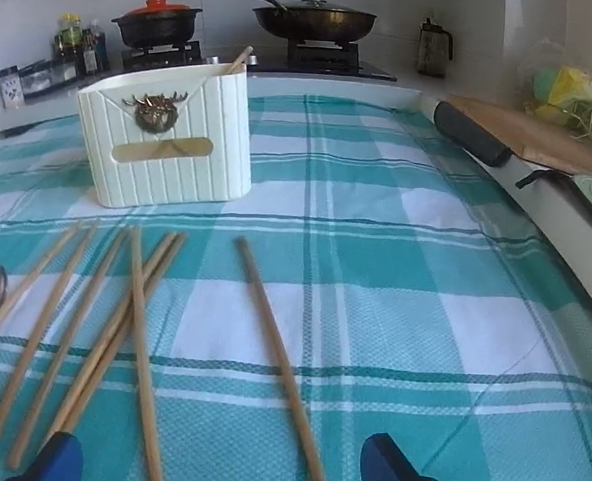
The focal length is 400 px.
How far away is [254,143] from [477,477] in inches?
18.76

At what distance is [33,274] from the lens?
0.870ft

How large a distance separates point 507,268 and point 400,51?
115.1 cm

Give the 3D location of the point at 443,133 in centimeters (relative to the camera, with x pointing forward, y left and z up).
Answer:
(63.6, -25.6, 19.1)

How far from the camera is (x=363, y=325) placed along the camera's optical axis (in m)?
0.241

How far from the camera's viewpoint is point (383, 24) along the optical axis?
46.63 inches

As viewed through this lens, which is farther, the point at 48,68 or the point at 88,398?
the point at 48,68

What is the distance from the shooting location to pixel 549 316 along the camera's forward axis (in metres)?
0.263

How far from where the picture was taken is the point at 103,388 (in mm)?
184

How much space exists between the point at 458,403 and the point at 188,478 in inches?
5.82

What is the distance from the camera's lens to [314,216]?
36.3cm

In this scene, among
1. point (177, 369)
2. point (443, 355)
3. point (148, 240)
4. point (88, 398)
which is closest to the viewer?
point (88, 398)

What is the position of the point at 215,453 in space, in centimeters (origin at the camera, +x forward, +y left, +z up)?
(15.9, 3.5, -9.7)

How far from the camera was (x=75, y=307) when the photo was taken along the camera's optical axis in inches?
9.44

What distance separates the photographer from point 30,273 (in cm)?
26.4

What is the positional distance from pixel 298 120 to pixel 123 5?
3.148 feet

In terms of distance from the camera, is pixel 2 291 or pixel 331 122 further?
pixel 331 122

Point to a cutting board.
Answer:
[541, 137]
